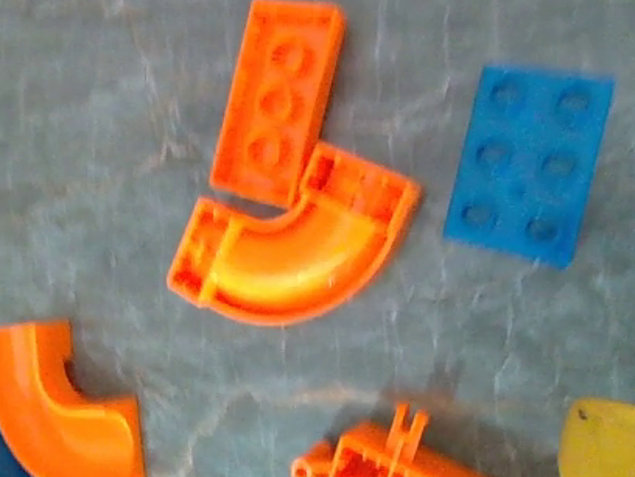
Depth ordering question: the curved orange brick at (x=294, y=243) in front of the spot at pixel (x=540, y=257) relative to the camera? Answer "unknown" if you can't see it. No.
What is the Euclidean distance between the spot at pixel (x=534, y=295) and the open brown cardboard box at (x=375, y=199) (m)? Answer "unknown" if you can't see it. unknown
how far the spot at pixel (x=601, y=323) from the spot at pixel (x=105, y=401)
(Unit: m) Close to 0.175m.
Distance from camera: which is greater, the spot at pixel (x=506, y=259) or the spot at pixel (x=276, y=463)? The spot at pixel (x=276, y=463) is deeper.
